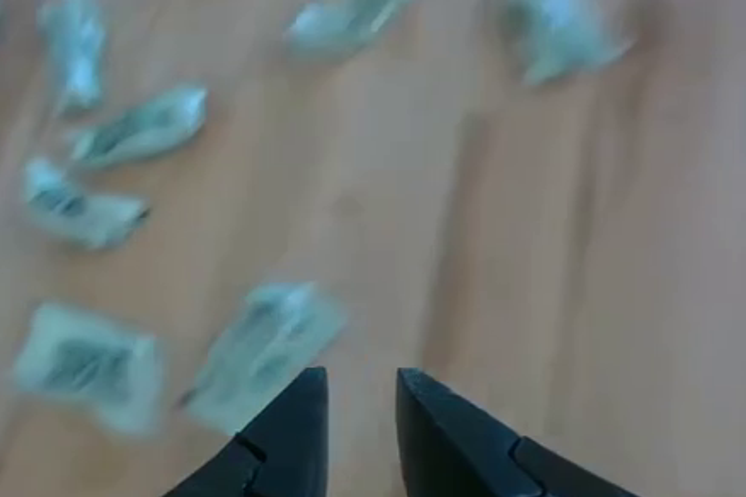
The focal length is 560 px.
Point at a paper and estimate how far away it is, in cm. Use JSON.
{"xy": [292, 320], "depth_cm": 18.9}
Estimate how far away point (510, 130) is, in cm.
20.1
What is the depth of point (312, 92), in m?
0.214
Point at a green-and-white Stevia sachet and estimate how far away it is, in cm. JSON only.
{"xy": [155, 128], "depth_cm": 20.6}
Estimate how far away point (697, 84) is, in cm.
19.7
